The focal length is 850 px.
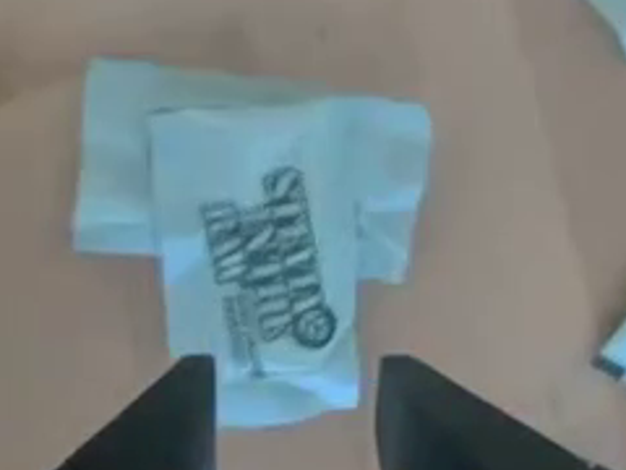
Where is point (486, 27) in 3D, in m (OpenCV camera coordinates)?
(0.030, -0.036, 0.155)

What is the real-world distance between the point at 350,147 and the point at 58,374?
0.067 m

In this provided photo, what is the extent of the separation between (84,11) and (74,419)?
0.074 m

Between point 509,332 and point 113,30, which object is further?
point 509,332

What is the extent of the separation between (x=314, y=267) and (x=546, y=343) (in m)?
0.051

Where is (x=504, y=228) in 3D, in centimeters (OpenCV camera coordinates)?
(3.5, -0.1, 16.3)

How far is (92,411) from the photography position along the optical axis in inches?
6.09

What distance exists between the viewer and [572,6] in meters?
0.158

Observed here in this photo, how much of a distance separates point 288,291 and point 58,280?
42mm

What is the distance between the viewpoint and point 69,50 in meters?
0.142

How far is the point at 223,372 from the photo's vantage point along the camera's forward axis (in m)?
0.150

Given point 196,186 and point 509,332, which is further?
point 509,332

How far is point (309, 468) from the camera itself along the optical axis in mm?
165

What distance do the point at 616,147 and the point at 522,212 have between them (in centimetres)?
2.1

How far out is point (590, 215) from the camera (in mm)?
166

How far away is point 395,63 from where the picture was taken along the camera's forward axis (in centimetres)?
15.3

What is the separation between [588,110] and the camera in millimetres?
162

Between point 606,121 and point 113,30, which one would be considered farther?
point 606,121

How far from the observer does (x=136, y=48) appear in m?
0.144

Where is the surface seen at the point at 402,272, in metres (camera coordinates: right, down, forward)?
(0.016, 0.007, 0.161)
